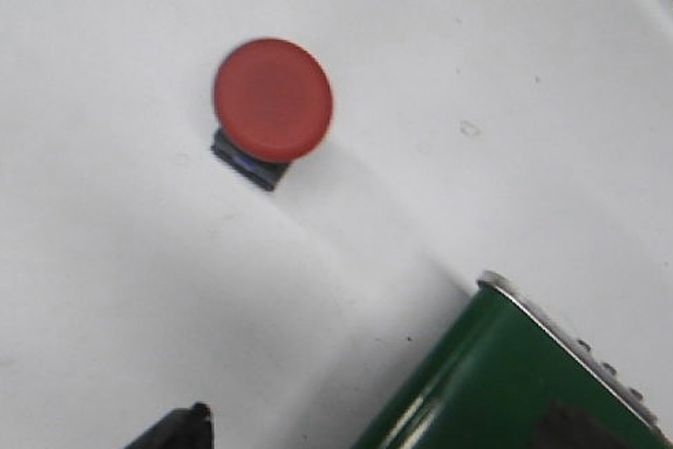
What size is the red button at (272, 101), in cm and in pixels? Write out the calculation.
Physical span: about 3.8 cm
Opposite edges: (272, 39), (272, 161)
Span in pixels = 161 - 39 = 122 px
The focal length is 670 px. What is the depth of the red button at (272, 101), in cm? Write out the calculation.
Distance from the camera = focal length * physical span / span in pixels = 670 * 3.8 / 122 = 20.9 cm
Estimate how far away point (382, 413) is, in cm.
24.3
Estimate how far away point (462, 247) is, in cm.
30.9
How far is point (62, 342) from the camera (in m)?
0.275
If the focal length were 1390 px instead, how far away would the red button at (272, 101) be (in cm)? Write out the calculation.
Distance from the camera = focal length * physical span / span in pixels = 1390 * 3.8 / 122 = 43.3 cm
